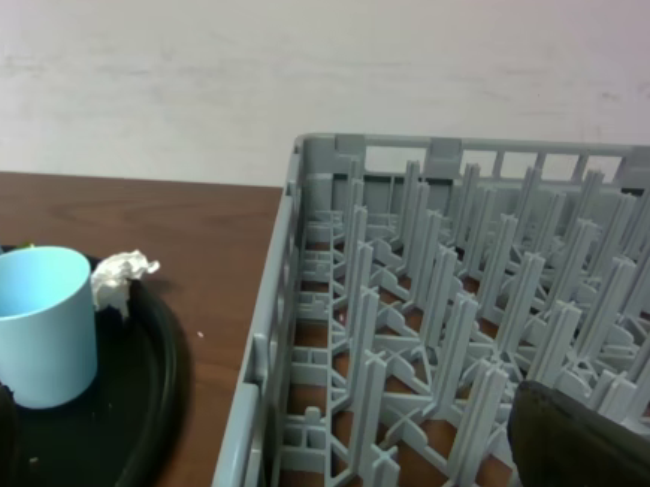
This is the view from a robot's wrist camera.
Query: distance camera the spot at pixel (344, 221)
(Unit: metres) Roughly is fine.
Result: roughly 0.51 metres
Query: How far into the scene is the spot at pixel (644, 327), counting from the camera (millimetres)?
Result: roughly 402 millimetres
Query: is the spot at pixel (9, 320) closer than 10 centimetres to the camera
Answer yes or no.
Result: no
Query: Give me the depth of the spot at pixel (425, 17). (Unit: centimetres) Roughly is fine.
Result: roughly 53 centimetres
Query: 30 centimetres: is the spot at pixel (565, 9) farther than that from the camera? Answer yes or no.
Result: yes
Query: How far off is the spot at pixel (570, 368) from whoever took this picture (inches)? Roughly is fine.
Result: roughly 14 inches
